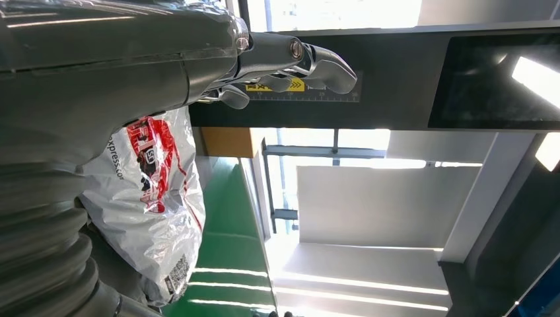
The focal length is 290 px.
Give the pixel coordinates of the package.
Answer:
(155, 197)

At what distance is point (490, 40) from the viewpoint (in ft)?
1.25

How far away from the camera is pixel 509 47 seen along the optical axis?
1.259 feet
